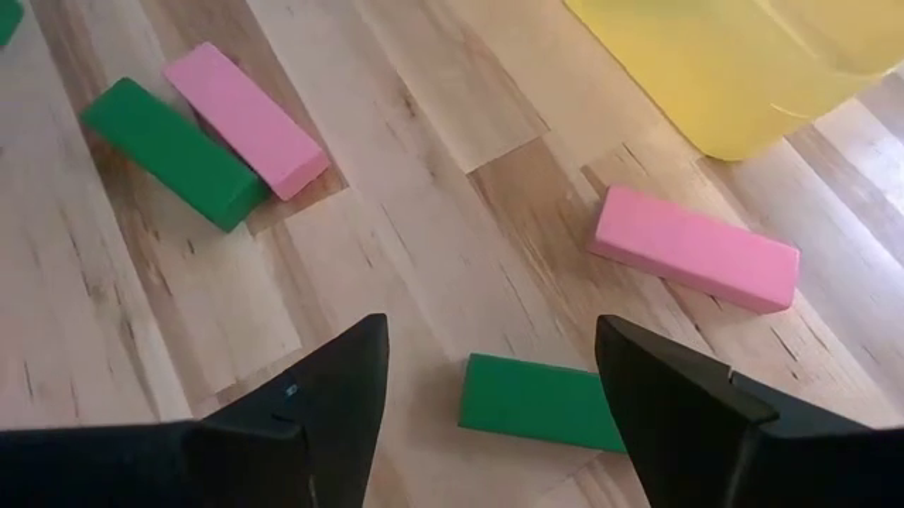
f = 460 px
Relative to the gripper, how far over to the left or right is the small pink plastic bar block at x=695, y=251 in inches? A rough figure will do. Write numbers in words.
right three inches
Looking at this frame, should the TCP go left to align with the green block at x=139, y=124?
yes
Along the gripper's forward direction, how far do the fingertips have left to the green block at x=139, y=124 in inches? A rough figure will do. Write numbers in words.
four inches
Determine if the end effector, advanced 1.3 inches along its pointing direction, would still be short of the small pink plastic bar block at x=695, y=251.
yes
